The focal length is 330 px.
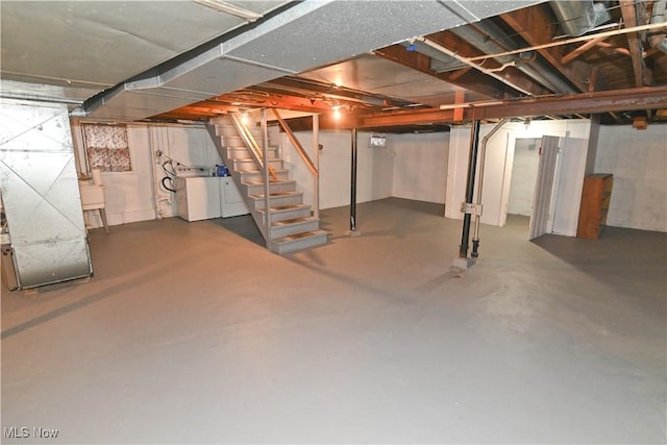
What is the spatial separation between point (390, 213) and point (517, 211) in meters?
2.74

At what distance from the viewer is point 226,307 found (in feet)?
9.45

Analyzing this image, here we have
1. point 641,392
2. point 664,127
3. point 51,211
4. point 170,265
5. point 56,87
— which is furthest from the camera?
point 664,127

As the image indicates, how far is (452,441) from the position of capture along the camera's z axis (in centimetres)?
161

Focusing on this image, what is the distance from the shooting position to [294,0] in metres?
1.04

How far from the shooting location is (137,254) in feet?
14.1

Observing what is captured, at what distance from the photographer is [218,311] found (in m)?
2.82

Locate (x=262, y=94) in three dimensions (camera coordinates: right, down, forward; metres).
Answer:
(-0.78, -1.39, 3.55)

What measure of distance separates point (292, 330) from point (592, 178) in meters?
5.38

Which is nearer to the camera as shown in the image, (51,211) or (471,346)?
(471,346)

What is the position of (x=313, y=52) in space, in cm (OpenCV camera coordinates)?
(-9, -72, 138)

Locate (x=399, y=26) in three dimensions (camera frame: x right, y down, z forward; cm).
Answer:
(23, -67, 112)

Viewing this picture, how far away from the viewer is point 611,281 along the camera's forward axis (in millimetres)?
3518

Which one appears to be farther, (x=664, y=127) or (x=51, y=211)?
(x=664, y=127)

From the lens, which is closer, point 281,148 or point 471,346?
point 471,346

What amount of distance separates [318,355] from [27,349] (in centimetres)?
201

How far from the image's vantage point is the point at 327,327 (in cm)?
259

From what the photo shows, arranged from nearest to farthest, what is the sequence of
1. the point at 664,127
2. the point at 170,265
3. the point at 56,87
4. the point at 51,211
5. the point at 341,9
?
the point at 341,9
the point at 56,87
the point at 51,211
the point at 170,265
the point at 664,127

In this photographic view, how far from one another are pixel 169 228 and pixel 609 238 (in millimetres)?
7319

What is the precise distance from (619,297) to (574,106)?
189cm

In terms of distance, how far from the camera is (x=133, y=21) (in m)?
1.16

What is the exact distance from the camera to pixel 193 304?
293 centimetres

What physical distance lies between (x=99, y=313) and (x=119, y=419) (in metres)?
1.39
